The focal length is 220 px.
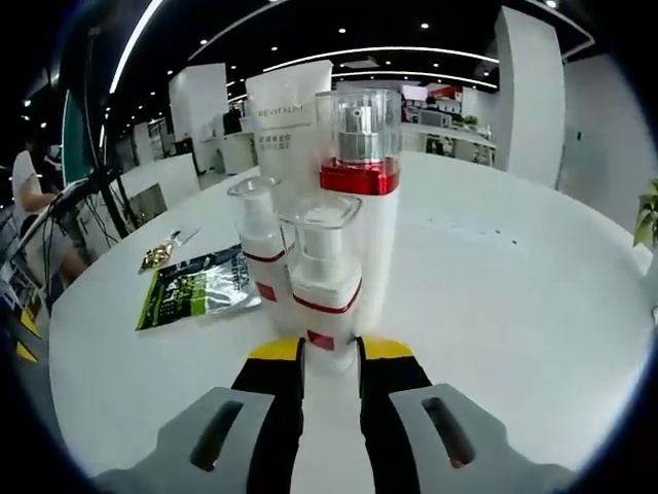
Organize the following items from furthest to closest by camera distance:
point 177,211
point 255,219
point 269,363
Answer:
point 177,211
point 255,219
point 269,363

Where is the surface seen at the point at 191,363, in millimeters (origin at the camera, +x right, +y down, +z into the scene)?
(-117, 103, 135)

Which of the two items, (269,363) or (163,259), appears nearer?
(269,363)

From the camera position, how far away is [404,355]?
0.081 metres

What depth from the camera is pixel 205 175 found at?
3661 mm

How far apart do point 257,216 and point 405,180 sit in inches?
16.63

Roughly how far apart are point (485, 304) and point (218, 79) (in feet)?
16.954

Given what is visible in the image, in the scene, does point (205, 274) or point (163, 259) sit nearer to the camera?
point (205, 274)

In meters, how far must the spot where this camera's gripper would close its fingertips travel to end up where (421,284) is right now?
0.108

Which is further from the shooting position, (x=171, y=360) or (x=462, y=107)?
(x=462, y=107)

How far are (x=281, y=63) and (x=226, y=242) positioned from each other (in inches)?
234.30

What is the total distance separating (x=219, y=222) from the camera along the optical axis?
1.127 feet

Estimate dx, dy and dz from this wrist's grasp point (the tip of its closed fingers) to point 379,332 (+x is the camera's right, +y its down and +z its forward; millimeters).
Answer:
(28, 18, 33)

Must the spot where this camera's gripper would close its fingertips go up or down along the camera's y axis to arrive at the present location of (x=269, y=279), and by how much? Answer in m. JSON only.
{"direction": "up", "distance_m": 0.033}

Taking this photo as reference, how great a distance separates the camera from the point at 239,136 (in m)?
3.020

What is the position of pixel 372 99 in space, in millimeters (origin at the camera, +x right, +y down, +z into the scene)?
(19, -63, 80)

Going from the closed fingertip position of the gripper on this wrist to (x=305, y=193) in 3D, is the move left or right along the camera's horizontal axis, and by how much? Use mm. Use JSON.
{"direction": "left", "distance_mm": 25}

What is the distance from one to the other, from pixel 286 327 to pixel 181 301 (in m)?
0.132

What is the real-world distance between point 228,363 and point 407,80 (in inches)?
248.04

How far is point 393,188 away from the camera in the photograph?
9.6 centimetres

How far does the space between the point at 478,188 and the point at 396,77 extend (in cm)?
585.8

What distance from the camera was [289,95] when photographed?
0.099m

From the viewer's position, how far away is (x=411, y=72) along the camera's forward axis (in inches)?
161.06

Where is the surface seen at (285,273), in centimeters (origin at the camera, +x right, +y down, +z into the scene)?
(-2.7, 1.8, 12.6)

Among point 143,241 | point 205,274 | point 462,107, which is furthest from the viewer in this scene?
point 462,107

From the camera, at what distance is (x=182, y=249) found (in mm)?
280

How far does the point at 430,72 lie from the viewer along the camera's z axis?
153.59 inches
